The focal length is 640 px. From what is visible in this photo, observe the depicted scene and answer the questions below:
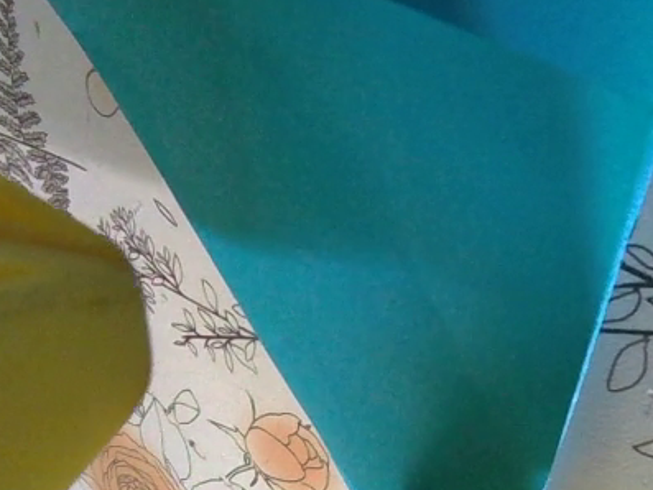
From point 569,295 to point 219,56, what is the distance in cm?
5.3

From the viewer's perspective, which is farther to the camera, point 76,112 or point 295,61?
point 76,112

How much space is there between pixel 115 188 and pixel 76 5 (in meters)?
0.029

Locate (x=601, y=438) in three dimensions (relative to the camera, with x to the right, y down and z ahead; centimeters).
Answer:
(3.1, 2.2, 6.8)

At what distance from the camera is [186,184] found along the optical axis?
10.0 cm

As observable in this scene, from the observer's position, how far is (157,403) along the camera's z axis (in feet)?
0.418

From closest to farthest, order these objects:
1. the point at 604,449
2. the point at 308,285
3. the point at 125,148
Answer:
the point at 604,449
the point at 308,285
the point at 125,148

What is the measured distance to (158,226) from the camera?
0.359ft

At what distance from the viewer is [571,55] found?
5.8cm

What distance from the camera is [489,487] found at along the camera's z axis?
0.079 meters

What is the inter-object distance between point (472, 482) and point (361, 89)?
0.051 metres

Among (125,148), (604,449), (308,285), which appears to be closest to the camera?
(604,449)

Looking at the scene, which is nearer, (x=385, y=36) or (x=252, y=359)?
(x=385, y=36)

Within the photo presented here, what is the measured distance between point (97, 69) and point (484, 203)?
0.069m

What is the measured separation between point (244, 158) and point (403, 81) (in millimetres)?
28

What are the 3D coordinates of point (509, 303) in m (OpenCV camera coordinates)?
(0.020, 0.006, 0.069)

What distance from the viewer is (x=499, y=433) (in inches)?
2.96

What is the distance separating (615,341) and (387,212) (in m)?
0.029

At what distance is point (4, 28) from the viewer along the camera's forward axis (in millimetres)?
122

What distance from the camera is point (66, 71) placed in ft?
0.372

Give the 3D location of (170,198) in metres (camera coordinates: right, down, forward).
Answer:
(-0.024, -0.007, 0.105)

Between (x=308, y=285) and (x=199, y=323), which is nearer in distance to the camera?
(x=308, y=285)

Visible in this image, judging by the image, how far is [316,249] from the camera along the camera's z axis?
8.5 centimetres
